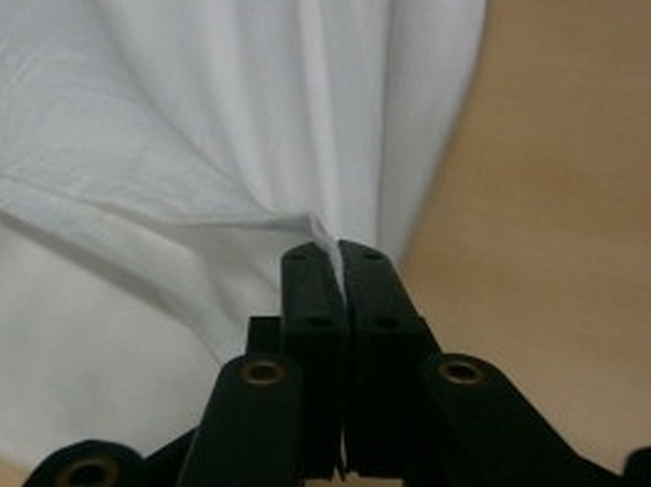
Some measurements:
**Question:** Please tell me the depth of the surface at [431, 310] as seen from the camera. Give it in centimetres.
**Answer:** The camera is 20.9 cm from the surface at [431, 310].

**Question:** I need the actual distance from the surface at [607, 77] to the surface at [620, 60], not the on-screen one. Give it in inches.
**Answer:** I'd say 0.7 in.

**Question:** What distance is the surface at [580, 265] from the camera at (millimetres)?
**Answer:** About 214 mm from the camera.

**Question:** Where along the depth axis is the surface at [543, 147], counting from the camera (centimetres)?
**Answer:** The surface at [543, 147] sits about 24.6 cm away.

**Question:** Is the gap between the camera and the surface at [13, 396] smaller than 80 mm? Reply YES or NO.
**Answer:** NO

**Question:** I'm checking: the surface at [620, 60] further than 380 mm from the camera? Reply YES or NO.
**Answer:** NO

